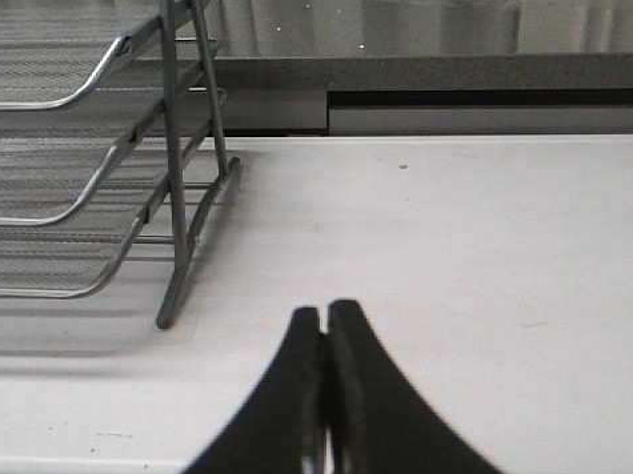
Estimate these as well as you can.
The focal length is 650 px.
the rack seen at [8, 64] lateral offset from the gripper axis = Left 22.7 cm
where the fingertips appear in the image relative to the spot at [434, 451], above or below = Above
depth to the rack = 47.0 cm
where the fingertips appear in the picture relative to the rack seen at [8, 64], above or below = Below
